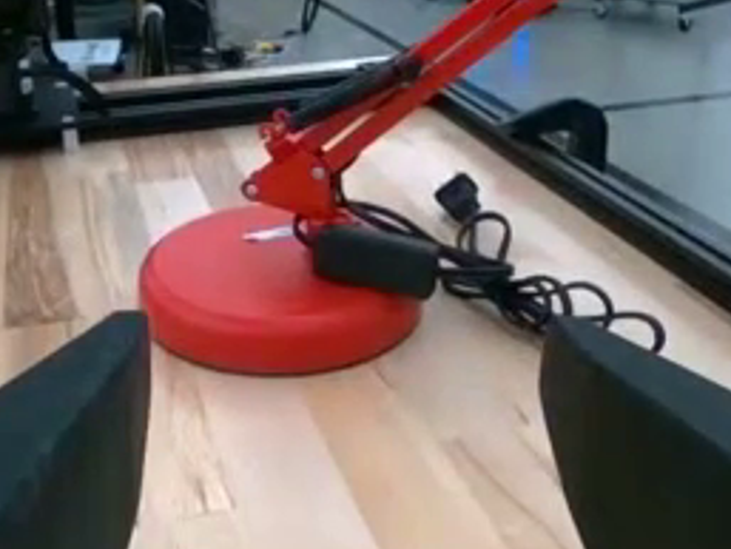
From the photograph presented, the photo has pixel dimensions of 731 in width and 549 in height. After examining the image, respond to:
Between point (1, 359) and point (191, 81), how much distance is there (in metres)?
0.434

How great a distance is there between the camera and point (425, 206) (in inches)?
23.86

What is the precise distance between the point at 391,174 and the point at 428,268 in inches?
9.35

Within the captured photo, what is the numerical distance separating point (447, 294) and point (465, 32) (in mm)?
150

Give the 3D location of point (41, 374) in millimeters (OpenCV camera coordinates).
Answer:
(-30, 9, 84)

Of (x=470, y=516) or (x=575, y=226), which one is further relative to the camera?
(x=575, y=226)

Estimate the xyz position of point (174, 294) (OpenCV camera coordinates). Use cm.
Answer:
(-9.4, 1.0, 44.6)

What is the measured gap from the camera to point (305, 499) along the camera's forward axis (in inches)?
14.04

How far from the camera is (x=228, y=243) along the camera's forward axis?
493mm

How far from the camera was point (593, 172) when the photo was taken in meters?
0.628

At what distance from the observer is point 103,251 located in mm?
545

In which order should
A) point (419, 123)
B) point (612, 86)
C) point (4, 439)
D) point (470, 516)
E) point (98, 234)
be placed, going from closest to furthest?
point (4, 439) < point (470, 516) < point (98, 234) < point (419, 123) < point (612, 86)

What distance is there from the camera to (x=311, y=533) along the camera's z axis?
342mm

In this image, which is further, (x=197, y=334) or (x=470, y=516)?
(x=197, y=334)

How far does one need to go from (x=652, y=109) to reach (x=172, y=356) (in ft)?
10.521

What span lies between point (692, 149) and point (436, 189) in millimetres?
2616

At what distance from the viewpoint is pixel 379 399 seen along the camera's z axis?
417 millimetres

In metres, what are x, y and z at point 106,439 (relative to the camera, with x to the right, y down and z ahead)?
(-0.024, 0.015, 0.085)

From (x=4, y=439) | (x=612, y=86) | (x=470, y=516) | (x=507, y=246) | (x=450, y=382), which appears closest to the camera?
(x=4, y=439)

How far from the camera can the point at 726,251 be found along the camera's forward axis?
0.514 metres

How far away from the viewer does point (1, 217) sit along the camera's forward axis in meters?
0.586

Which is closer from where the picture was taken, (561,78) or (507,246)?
(507,246)

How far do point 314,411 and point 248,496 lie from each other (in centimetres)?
6.0
